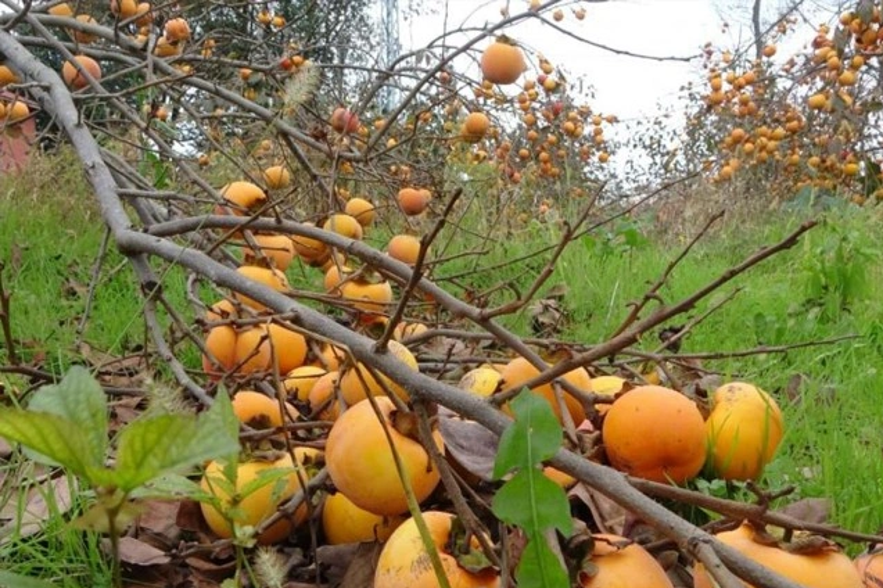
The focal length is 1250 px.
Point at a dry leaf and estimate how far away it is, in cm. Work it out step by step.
Pixel: (469, 444)
Edges: (440, 409), (491, 479)
Span in pixels = √((491 − 440)² + (479 − 409)²) = 87 px
True span ≈ 4.2 cm
Depth = focal length × true span ÷ span in pixels = 1250 × 4.2 ÷ 87 = 60.3 cm
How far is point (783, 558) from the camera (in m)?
0.58
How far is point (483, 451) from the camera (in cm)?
61.5
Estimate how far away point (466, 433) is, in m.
0.62
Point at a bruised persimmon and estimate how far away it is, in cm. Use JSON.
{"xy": [788, 566], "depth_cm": 57.5}
